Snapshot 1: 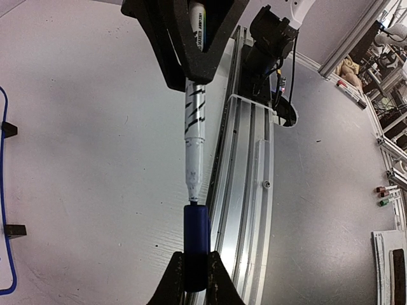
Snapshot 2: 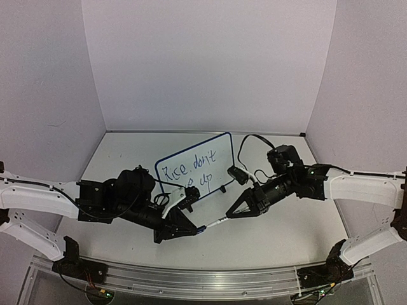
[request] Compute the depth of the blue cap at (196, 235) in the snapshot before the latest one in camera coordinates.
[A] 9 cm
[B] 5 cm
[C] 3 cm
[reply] [A] 9 cm
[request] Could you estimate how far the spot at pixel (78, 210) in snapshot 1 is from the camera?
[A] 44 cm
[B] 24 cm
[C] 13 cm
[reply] [B] 24 cm
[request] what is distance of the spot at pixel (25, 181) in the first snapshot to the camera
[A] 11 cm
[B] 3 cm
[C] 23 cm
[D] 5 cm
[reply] [C] 23 cm
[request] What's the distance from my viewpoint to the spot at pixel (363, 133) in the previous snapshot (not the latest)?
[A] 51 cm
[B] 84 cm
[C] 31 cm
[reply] [A] 51 cm
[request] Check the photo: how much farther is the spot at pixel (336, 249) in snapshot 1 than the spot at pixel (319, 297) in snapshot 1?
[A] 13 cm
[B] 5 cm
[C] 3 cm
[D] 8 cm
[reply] [B] 5 cm
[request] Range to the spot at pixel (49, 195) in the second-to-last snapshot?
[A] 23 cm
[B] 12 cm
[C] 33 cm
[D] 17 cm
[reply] [A] 23 cm
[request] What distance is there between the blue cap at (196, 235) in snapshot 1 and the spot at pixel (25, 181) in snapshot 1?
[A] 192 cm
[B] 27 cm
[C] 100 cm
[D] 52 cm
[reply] [B] 27 cm
